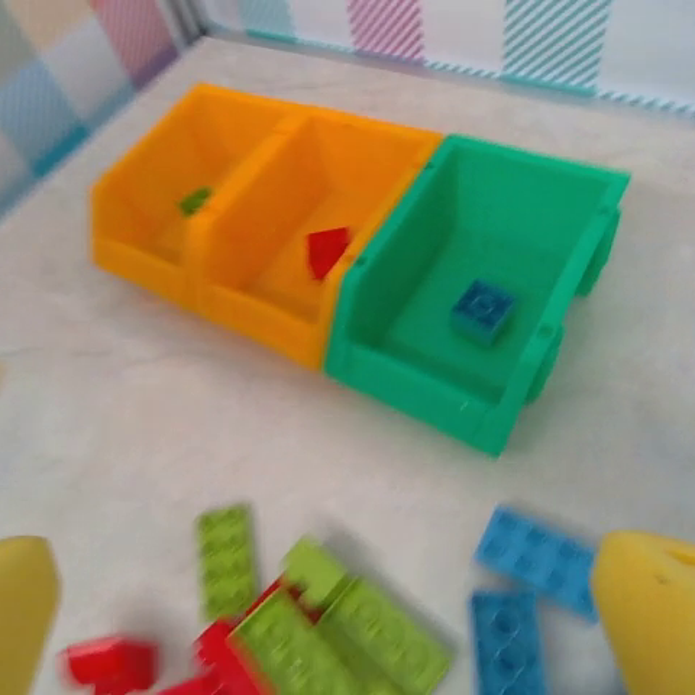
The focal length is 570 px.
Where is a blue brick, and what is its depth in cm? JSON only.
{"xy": [519, 546], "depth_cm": 29.5}
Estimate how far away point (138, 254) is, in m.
0.448
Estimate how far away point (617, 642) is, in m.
0.088
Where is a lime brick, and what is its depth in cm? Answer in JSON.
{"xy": [223, 529], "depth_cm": 34.9}
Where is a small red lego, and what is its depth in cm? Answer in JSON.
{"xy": [116, 665], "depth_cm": 29.0}
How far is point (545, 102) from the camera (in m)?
0.497
